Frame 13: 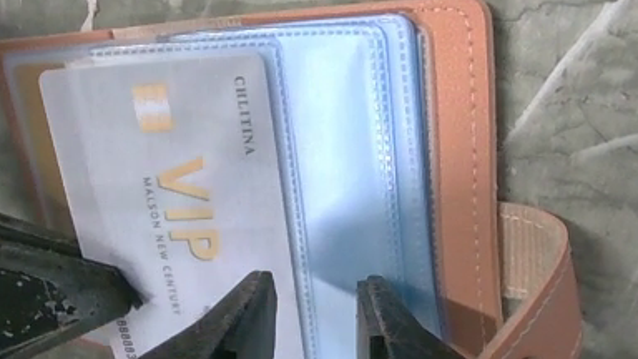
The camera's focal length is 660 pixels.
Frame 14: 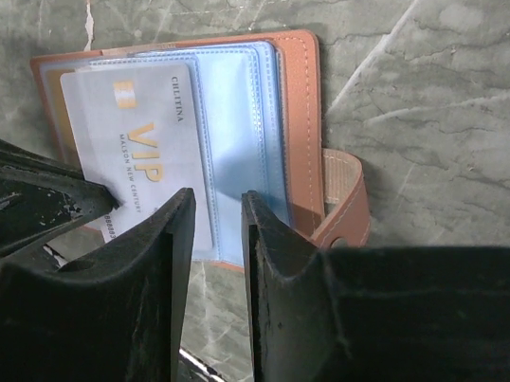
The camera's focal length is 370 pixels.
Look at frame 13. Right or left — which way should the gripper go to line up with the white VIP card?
left

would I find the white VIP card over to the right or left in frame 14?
left

